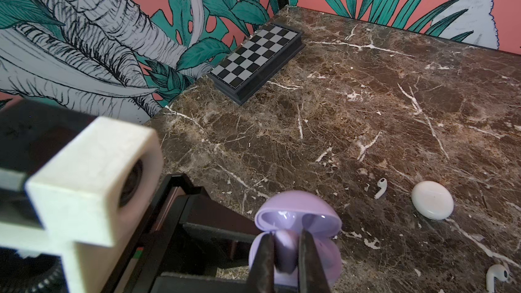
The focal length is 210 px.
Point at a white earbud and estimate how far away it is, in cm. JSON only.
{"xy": [497, 271], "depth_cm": 24.6}
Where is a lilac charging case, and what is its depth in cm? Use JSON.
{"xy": [295, 210], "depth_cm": 11.1}
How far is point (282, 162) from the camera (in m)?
0.391
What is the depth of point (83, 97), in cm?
46.3
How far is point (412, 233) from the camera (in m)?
0.287
